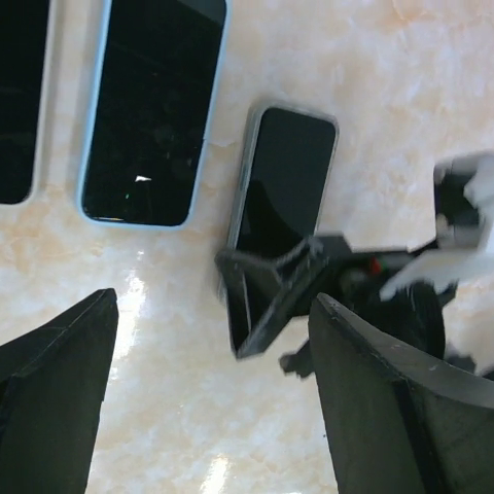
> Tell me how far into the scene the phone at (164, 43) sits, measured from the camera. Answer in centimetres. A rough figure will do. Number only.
26
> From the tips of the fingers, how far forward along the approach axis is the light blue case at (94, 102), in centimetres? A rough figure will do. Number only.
14
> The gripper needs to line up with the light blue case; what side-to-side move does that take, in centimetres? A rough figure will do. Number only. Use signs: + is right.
-6
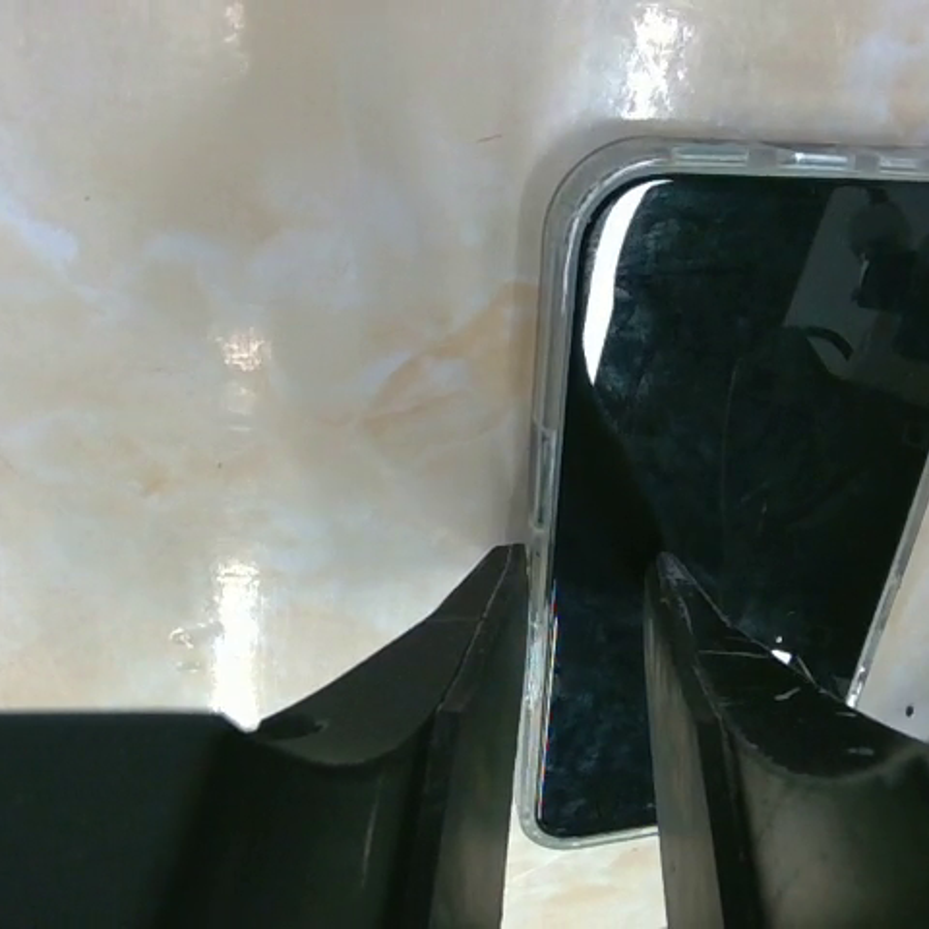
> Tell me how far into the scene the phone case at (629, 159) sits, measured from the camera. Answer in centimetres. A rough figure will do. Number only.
12
